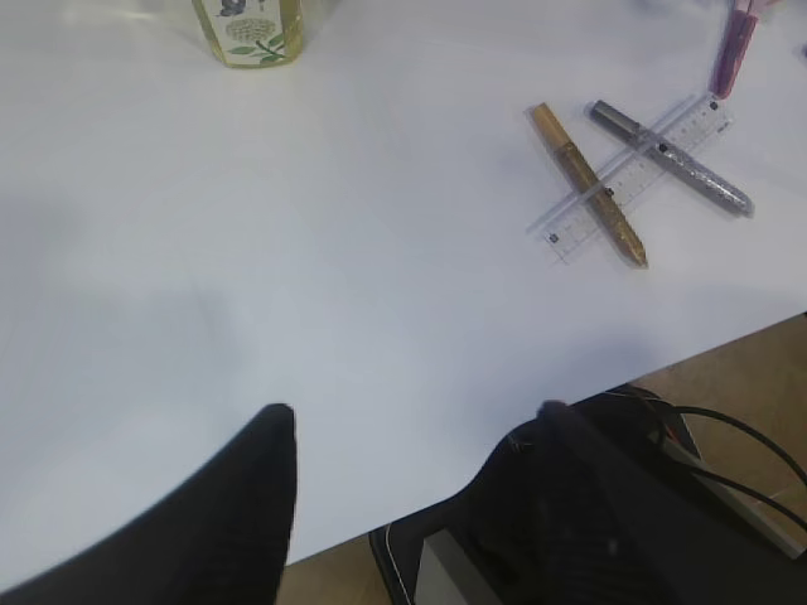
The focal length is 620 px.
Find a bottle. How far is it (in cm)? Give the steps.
Pixel: (247, 32)
Endpoints: (204, 34), (301, 34)
Size in the image = 301 − 204 = 97 px
Real size ≈ 5.8 cm
Distance from the camera = focal length × real size / size in the image = 620 × 5.8 / 97 = 37.1 cm
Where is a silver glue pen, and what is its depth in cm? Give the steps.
Pixel: (662, 151)
Endpoints: (594, 106), (752, 213)
Size in the image = √((752 − 594)² + (213 − 106)²) = 191 px
Real size ≈ 12.8 cm
Distance from the camera = focal length × real size / size in the image = 620 × 12.8 / 191 = 41.5 cm
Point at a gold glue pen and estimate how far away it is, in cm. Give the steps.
Pixel: (570, 158)
Endpoints: (535, 108), (645, 266)
Size in the image = √((645 − 535)² + (266 − 108)²) = 193 px
Real size ≈ 12.8 cm
Distance from the camera = focal length × real size / size in the image = 620 × 12.8 / 193 = 41.1 cm
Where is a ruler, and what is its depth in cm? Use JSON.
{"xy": [694, 122], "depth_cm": 42.9}
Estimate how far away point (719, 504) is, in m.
0.701
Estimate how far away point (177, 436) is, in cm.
36.9
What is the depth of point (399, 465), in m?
0.379
